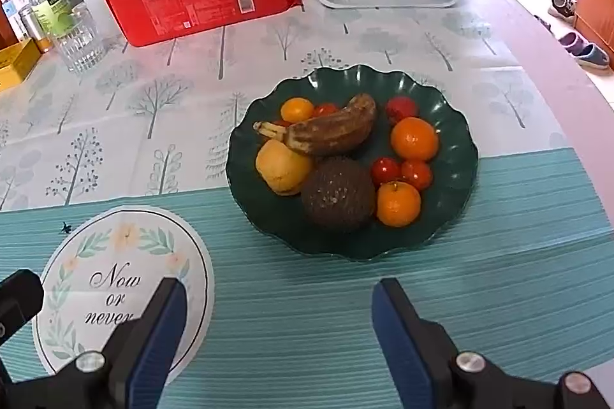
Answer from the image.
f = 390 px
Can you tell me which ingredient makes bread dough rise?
Yeast

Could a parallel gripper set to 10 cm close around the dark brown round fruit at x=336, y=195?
yes

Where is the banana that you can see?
The banana is on the plate, next to the other fruit.

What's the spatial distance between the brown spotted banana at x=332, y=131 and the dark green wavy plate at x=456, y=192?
The distance of the brown spotted banana at x=332, y=131 from the dark green wavy plate at x=456, y=192 is about 12.2 cm.

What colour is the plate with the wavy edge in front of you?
The plate is dark green.

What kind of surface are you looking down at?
A table with a patterned tablecloth

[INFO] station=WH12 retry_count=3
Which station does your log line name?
WH12

